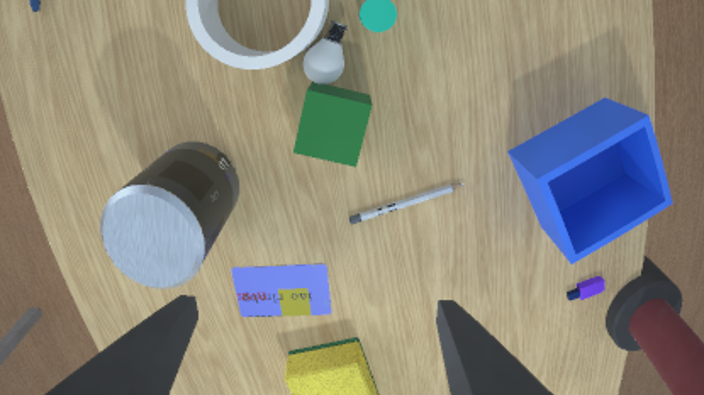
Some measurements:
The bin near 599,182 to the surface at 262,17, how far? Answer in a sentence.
My estimate is 0.312 m.
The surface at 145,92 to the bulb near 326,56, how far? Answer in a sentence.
My estimate is 0.154 m.
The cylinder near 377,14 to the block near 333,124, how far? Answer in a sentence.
My estimate is 0.080 m.
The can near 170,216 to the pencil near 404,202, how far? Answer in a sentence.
My estimate is 0.187 m.
